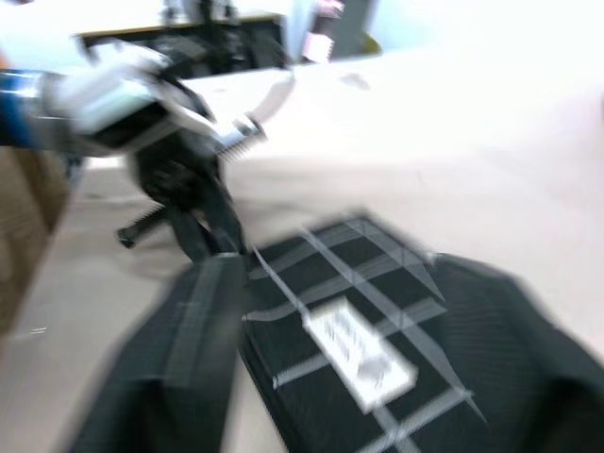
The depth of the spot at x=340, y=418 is fifteen centimetres.
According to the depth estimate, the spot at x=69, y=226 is thirty centimetres from the camera.
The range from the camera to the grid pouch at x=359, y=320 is nineteen centimetres.
